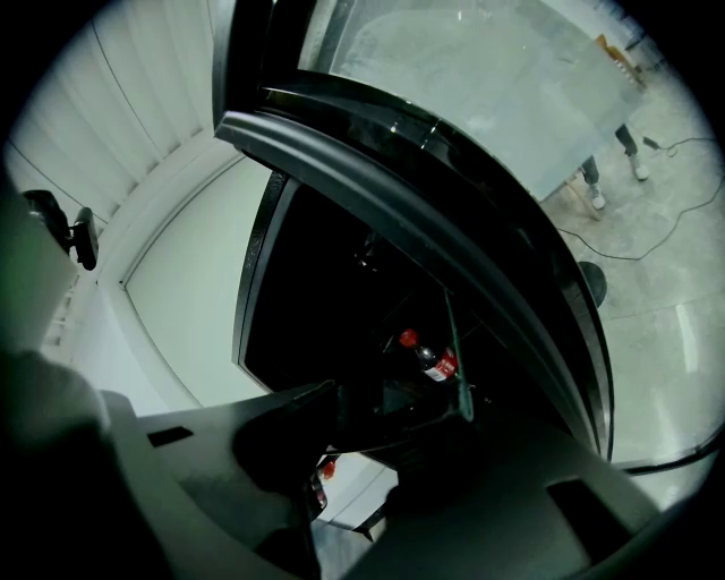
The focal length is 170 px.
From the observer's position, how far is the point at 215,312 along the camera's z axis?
80.5 centimetres

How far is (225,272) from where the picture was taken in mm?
858

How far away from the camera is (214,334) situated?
0.78m

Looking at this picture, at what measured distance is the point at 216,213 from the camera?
2.994ft

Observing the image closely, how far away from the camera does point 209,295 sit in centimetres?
81.2

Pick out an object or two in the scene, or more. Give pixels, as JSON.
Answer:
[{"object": "shelf", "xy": [451, 346]}, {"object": "red-capped bottle", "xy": [428, 357]}]

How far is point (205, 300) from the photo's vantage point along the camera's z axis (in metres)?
0.80

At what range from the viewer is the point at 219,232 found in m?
0.89
